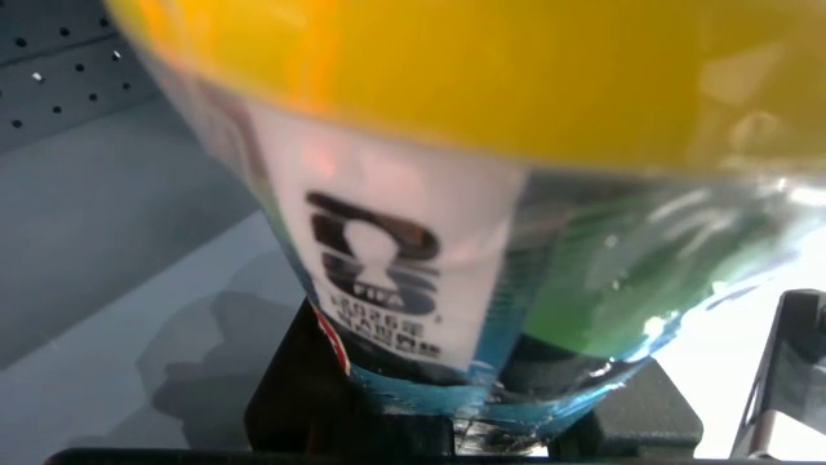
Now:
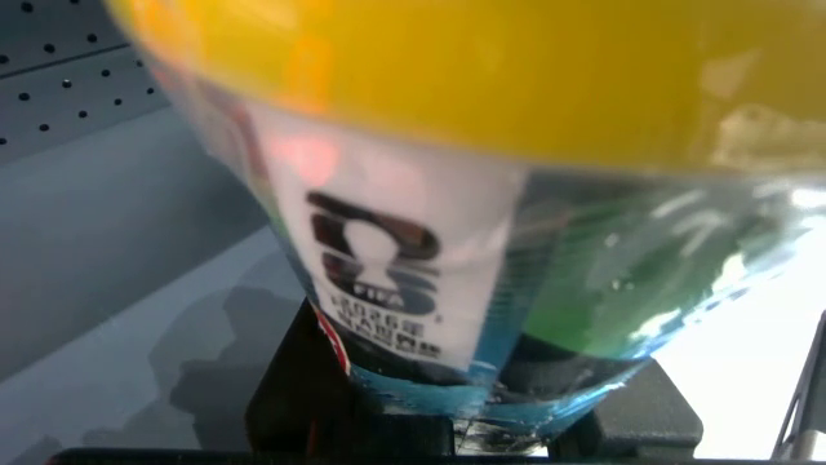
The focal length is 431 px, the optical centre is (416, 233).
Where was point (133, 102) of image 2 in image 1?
[109, 98]
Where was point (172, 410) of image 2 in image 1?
[160, 416]
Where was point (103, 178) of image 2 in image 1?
[81, 178]
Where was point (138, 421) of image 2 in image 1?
[125, 428]
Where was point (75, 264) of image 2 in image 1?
[53, 267]
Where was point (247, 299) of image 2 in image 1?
[233, 300]
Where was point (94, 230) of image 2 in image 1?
[73, 232]
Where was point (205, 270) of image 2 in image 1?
[190, 272]
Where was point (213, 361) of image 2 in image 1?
[201, 364]
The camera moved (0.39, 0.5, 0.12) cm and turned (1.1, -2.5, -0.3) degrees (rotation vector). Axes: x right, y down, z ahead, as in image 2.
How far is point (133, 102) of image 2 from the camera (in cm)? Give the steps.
Same point in image 1: (109, 98)
Lens distortion: small
Without the rotation = (109, 98) rotated by (-1.1, 2.5, 0.3) degrees = (139, 109)
Shift in y = 109 - 102 = 7 px, too small to triangulate
Depth ~ 32.8 cm
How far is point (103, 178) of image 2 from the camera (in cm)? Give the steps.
Same point in image 1: (81, 178)
Lens distortion: small
Without the rotation = (81, 178) rotated by (-1.1, 2.5, 0.3) degrees = (111, 186)
Shift in x = 111 - 103 = 8 px, too small to triangulate
Depth ~ 29.5 cm
